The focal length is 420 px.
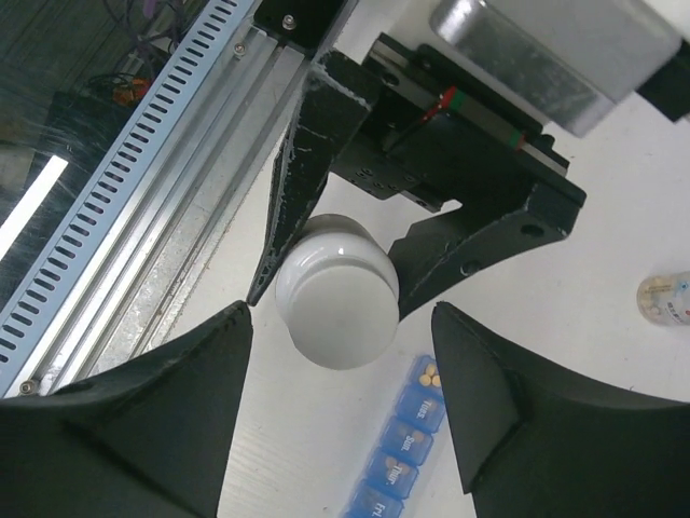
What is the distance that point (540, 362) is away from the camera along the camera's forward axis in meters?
0.093

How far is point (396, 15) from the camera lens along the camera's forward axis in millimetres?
435

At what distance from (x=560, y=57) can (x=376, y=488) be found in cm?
33.9

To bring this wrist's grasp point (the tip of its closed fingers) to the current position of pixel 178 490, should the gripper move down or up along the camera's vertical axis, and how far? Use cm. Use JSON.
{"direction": "down", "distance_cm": 2.9}

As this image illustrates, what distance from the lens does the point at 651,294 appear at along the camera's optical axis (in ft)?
1.319

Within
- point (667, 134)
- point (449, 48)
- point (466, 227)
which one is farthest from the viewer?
point (667, 134)

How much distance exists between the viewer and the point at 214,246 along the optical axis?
0.373 metres

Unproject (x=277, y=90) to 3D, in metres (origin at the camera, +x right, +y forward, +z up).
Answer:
(-0.067, 0.407, 0.167)

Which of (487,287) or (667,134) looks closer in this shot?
(487,287)

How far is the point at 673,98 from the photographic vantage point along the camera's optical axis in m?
0.086

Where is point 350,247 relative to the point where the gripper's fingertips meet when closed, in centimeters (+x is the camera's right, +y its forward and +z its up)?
(0.3, 1.3, 2.3)

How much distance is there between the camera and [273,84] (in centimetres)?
40.7

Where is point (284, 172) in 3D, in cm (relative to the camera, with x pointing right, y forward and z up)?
(-2.3, 15.7, 3.4)

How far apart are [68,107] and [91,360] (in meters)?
0.229

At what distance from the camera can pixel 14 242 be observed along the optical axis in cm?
35.2

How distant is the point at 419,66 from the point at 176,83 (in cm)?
33.8

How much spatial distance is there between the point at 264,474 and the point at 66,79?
0.395 metres

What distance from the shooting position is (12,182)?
1.182ft

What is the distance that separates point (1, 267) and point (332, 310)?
1.151 ft

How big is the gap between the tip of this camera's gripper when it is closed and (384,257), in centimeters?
3.2

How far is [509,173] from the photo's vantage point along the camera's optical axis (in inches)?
5.58

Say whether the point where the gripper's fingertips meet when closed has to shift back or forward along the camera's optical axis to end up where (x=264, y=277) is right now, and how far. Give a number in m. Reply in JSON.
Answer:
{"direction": "forward", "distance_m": 0.037}

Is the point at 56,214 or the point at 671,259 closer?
the point at 56,214

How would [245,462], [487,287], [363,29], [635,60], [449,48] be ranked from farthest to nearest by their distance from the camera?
1. [363,29]
2. [487,287]
3. [245,462]
4. [449,48]
5. [635,60]

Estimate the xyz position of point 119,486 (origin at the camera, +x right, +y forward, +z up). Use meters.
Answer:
(-0.036, 0.066, -0.035)

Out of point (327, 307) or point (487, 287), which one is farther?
point (487, 287)

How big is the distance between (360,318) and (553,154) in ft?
0.291
